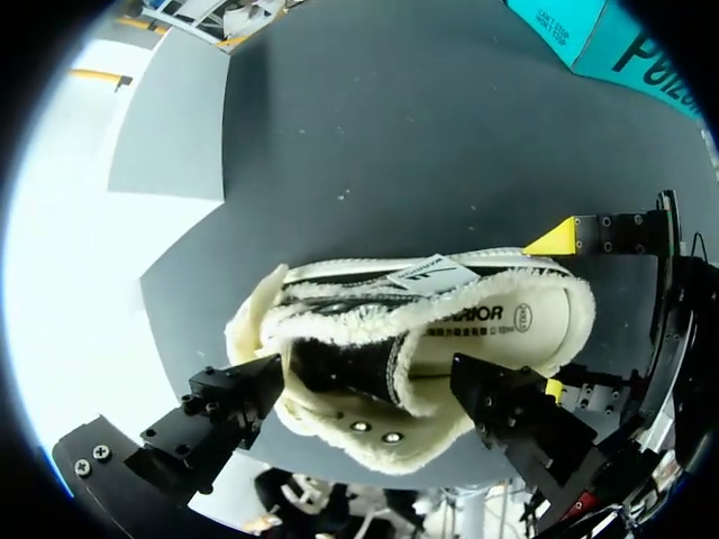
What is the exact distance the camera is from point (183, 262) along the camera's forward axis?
0.889 feet

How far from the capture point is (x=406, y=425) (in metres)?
0.096

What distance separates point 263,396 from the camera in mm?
83

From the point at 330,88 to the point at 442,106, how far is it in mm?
105

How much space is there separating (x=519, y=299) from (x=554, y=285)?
0.077 feet

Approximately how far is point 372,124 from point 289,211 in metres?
0.103

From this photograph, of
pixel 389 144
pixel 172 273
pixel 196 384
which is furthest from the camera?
pixel 172 273

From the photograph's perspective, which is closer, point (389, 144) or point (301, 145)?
point (389, 144)

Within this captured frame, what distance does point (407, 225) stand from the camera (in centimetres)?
16.4

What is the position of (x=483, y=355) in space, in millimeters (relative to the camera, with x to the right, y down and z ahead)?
(72, 48, 126)

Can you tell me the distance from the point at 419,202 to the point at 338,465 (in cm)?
29.6

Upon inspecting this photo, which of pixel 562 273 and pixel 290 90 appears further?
pixel 290 90

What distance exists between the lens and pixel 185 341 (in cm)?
30.0

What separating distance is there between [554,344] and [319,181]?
20.9 centimetres

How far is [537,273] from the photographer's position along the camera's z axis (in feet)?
0.342

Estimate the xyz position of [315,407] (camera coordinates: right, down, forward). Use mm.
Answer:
(-27, 69, 111)

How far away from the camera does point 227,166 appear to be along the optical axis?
220mm

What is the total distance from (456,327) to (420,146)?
0.420ft

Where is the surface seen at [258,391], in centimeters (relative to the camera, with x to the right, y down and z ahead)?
(-4.3, 4.6, 8.1)

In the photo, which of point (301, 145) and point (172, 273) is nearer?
point (301, 145)

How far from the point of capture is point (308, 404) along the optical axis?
112 mm

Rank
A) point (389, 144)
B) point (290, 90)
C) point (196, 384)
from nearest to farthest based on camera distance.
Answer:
point (196, 384)
point (389, 144)
point (290, 90)

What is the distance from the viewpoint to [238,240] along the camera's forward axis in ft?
0.730
